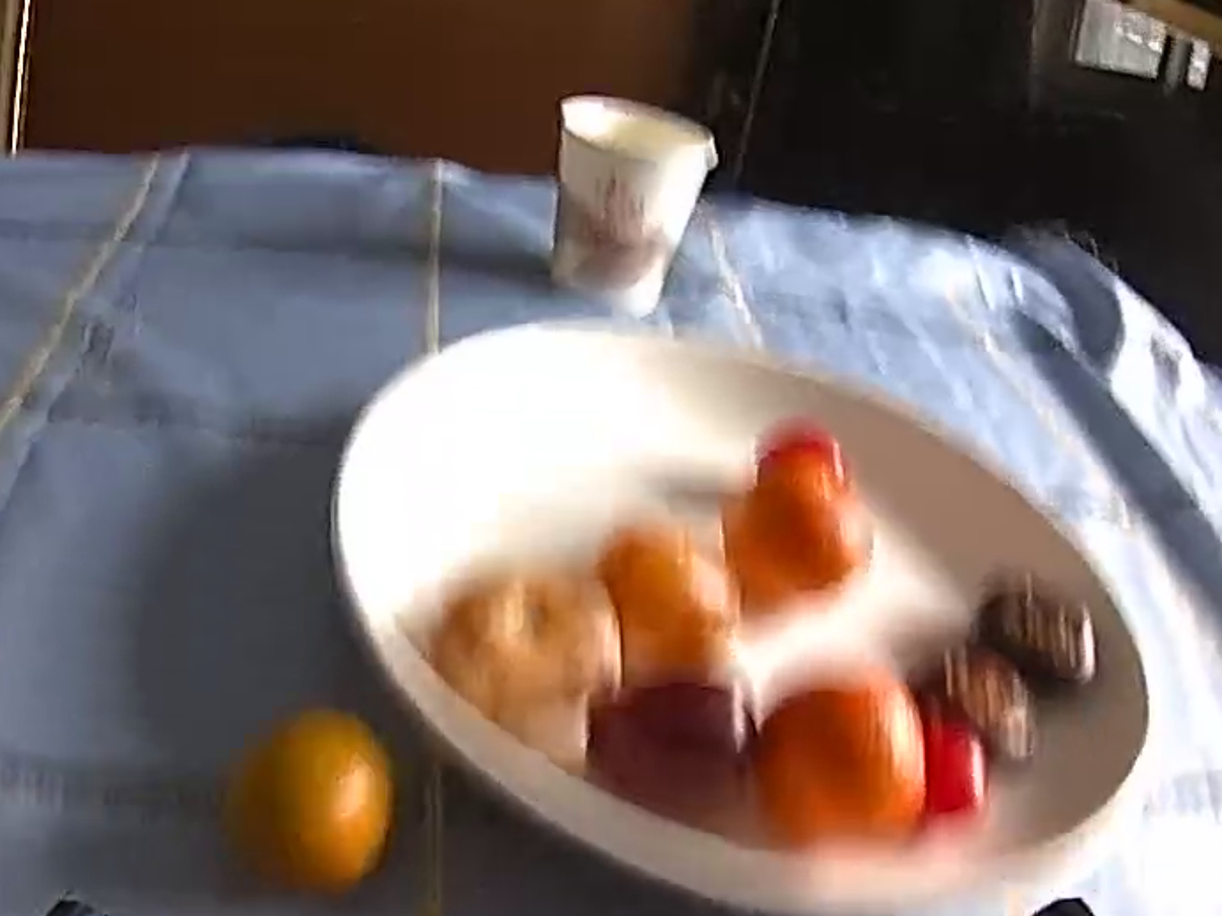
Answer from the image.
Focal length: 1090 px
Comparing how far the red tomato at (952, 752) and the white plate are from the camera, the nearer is the red tomato.
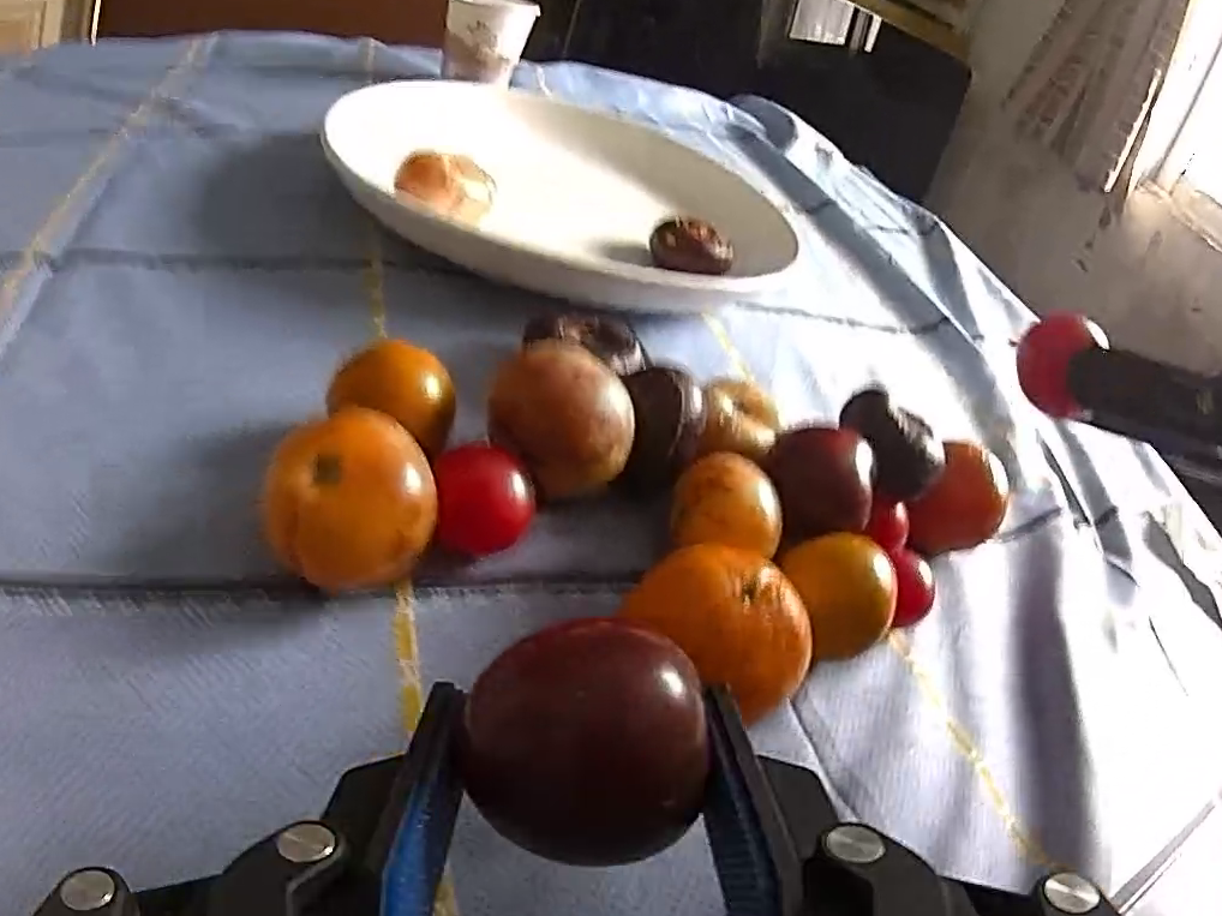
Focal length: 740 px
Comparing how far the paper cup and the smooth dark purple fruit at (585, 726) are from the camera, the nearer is the smooth dark purple fruit.
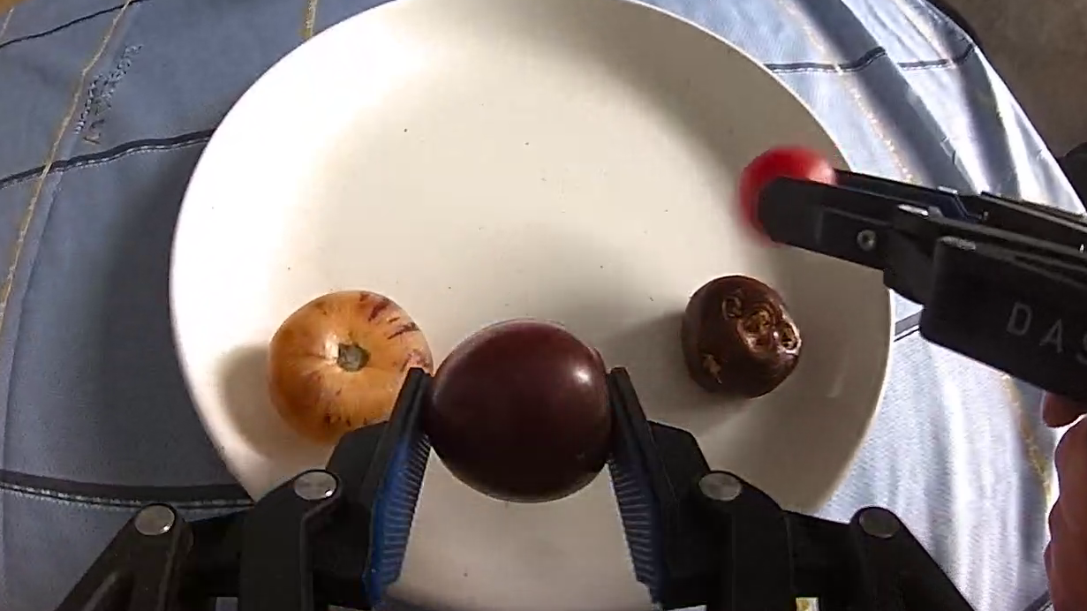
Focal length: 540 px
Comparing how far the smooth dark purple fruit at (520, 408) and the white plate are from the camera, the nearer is the smooth dark purple fruit.
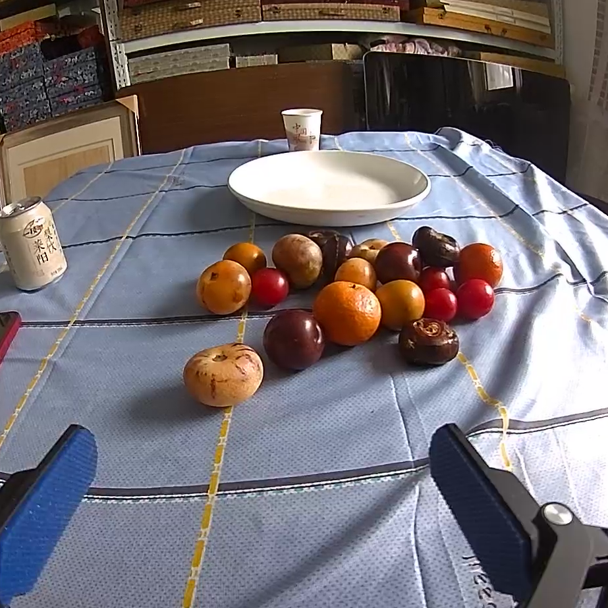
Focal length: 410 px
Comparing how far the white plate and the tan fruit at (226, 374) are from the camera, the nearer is the tan fruit.
